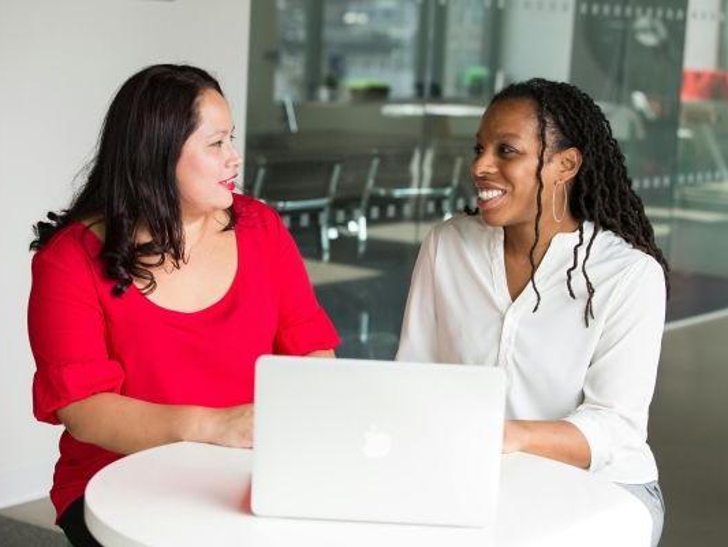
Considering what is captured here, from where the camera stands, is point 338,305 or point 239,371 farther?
point 338,305

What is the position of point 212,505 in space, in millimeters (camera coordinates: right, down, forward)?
(-229, 350, 2207)

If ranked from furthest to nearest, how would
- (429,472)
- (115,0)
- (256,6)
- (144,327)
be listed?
1. (256,6)
2. (115,0)
3. (144,327)
4. (429,472)

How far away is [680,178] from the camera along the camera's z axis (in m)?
6.78

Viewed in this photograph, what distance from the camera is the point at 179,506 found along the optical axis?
2197mm

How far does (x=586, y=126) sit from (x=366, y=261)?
3.33 m

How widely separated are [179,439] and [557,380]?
76cm

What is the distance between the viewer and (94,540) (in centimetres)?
265

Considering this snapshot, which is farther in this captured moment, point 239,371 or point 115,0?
point 115,0

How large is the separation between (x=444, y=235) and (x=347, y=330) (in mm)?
3315

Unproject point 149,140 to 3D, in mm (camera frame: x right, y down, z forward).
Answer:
(-404, -251, 2750)

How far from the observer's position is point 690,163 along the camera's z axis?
22.3ft

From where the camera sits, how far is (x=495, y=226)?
9.66 ft

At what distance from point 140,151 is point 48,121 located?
184cm

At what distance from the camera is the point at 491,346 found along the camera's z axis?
2920mm

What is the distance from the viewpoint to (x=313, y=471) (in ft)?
6.80

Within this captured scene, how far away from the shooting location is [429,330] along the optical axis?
3087mm

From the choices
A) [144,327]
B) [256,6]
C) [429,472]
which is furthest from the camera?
[256,6]

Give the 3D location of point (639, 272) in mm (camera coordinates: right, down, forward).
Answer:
(534, -1, 2835)

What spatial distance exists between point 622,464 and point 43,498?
8.11 ft

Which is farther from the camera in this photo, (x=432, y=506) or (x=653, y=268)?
(x=653, y=268)

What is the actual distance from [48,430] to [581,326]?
235 cm

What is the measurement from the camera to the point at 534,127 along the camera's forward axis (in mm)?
2909
